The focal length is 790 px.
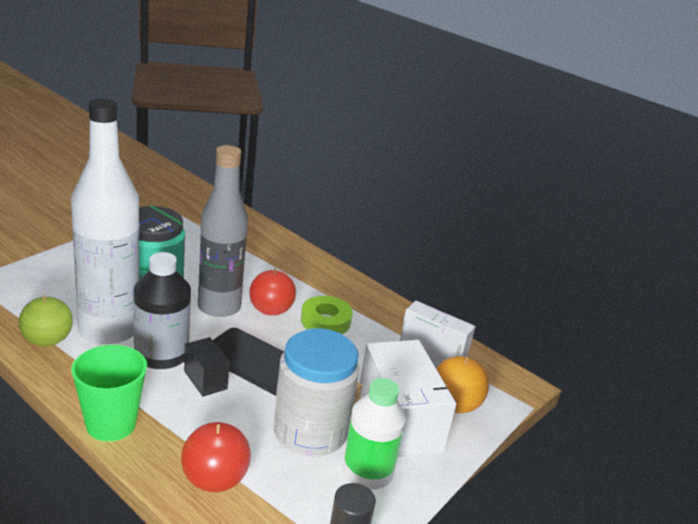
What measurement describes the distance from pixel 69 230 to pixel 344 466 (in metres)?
0.618

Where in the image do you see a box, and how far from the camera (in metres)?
(437, 333), 0.994 metres

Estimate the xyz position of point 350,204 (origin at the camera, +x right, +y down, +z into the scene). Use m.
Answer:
(0.005, -0.230, 3.190)

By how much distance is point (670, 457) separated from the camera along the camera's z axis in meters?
2.138

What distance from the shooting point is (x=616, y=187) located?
3.721 m

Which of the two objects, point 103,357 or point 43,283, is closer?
point 103,357

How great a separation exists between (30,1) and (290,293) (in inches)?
188.98

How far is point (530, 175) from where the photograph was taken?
12.142 feet

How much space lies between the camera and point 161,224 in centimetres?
100.9

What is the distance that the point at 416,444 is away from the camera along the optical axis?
2.901ft

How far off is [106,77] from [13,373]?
344.2cm

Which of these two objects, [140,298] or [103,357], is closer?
[103,357]

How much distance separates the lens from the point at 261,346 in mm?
1014

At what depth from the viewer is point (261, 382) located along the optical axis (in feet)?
3.130

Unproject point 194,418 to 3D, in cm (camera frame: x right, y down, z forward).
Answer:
(-17.6, 17.7, 89.7)

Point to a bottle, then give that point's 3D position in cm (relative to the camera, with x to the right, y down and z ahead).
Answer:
(374, 436), at (2.6, 17.7, 80.2)

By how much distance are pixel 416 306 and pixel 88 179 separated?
0.426 metres

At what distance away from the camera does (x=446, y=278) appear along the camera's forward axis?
2.794 metres

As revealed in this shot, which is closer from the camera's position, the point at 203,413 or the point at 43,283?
the point at 203,413
